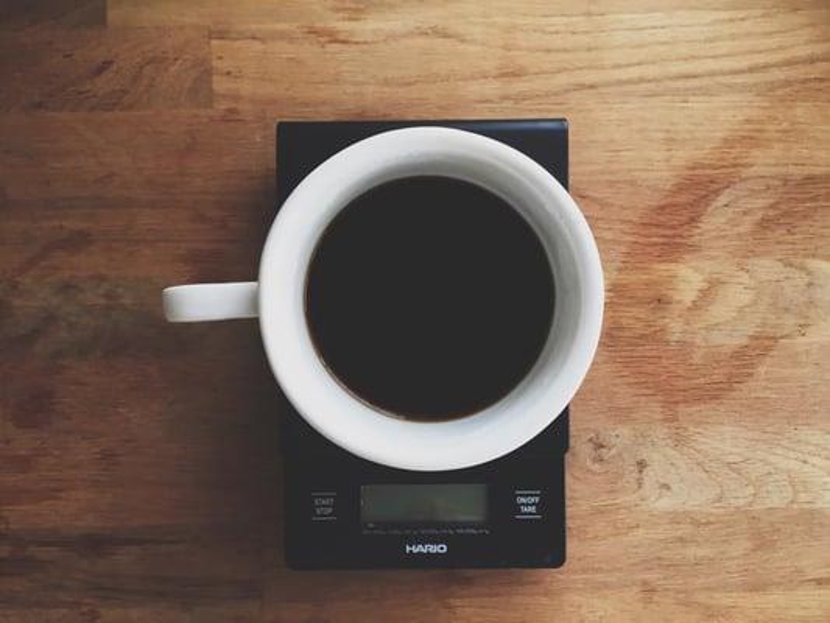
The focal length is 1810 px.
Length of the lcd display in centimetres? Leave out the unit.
5.1
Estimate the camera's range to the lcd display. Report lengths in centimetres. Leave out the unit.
73.6
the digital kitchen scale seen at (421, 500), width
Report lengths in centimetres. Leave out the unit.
11.5
